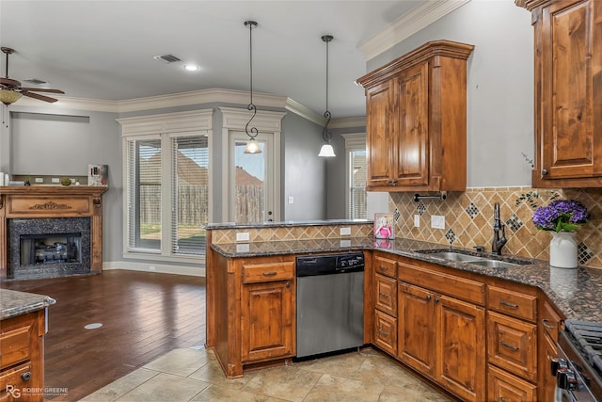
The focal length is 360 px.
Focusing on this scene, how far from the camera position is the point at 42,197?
6.18 metres

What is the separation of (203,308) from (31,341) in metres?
3.05

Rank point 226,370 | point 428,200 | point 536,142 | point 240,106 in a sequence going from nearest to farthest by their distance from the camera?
point 536,142 → point 226,370 → point 428,200 → point 240,106

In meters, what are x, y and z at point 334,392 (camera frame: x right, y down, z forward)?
(0.23, 1.33, 2.53)

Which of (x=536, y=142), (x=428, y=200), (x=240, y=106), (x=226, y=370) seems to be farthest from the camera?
(x=240, y=106)

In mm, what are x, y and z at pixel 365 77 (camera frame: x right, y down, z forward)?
(628, -1201, 3537)

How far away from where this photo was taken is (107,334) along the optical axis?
355cm

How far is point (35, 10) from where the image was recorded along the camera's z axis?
3.48 m

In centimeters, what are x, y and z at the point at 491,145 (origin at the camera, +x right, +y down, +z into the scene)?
(144, -42, 274)

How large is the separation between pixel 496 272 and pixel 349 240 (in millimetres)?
1608

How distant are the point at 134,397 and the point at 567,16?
3436 mm

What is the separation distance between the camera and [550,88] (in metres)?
1.96

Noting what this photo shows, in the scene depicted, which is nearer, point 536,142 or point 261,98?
point 536,142

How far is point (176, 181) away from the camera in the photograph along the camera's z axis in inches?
251

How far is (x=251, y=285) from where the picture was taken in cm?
273

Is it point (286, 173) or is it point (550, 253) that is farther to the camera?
point (286, 173)

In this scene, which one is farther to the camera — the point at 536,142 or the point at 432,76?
the point at 432,76

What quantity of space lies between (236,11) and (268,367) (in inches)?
127

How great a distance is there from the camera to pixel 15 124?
247 inches

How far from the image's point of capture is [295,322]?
2871 mm

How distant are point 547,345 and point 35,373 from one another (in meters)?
2.24

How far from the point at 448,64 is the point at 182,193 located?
483 centimetres

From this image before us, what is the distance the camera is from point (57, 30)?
3893 mm
